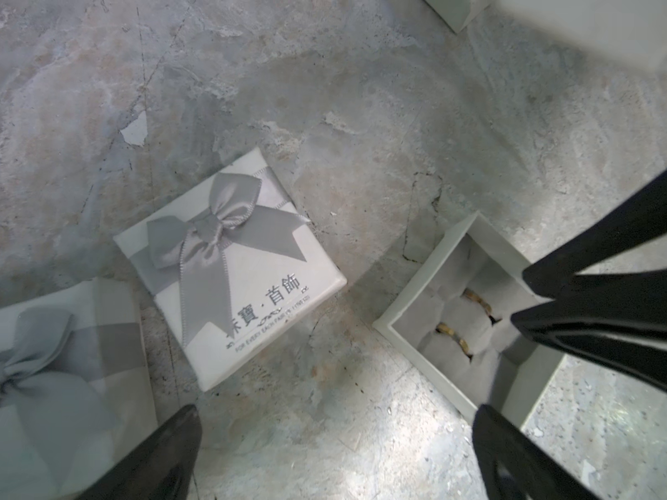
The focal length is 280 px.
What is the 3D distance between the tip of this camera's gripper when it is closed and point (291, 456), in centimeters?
7.1

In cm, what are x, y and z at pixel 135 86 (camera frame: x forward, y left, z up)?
(17.6, 12.2, 9.5)

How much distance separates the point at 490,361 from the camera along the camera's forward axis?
0.475 feet

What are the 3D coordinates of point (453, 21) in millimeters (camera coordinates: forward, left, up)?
(198, -84, 149)

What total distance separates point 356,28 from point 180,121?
13.1 cm

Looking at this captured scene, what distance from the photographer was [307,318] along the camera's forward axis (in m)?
0.156

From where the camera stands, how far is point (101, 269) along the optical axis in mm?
154

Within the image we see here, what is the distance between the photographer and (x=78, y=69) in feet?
0.576

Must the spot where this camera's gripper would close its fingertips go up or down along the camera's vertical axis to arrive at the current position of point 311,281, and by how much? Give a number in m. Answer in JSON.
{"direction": "up", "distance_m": 0.039}

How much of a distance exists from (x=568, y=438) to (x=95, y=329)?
0.240m

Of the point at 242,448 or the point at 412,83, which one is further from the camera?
the point at 412,83

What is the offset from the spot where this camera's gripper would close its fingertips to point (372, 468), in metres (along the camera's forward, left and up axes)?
(0.049, -0.019, -0.054)

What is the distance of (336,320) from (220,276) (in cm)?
6.8

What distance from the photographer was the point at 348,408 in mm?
148

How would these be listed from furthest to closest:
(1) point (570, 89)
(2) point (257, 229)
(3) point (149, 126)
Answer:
(1) point (570, 89), (3) point (149, 126), (2) point (257, 229)

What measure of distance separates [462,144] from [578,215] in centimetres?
8.6

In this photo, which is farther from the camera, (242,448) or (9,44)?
(9,44)

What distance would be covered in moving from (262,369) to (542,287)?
13.7 cm

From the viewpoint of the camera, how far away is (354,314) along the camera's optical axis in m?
0.158

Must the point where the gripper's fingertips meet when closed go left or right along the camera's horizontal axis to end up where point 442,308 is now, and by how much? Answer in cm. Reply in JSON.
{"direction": "right", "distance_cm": 5.7}

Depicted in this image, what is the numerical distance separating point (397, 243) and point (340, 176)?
0.052 metres

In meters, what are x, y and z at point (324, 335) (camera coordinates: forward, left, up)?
(0.155, 0.005, -0.044)

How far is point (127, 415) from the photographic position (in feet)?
0.371

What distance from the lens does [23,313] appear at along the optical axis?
0.110 m

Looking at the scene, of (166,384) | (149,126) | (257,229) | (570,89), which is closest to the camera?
(257,229)

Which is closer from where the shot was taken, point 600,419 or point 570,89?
point 600,419

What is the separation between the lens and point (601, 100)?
0.199m
